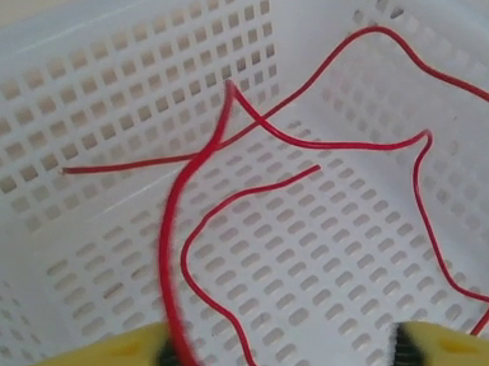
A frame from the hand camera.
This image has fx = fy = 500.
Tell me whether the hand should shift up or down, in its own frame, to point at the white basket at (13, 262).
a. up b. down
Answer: b
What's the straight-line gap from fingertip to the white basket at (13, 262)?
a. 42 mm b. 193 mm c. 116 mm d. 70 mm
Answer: b
